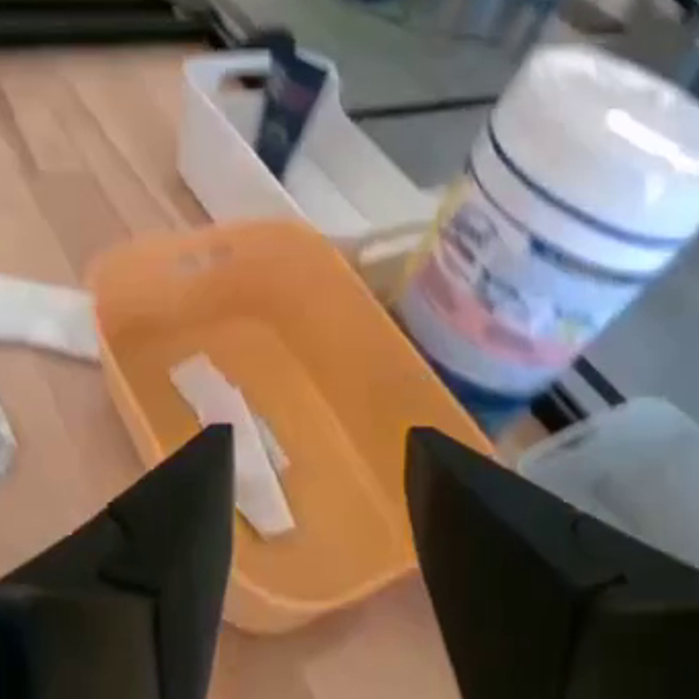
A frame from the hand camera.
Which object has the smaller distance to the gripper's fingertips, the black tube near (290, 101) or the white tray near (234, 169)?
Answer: The white tray.
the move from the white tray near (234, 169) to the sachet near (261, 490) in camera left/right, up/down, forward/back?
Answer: 18 mm right, then 191 mm down, then 97 mm back.
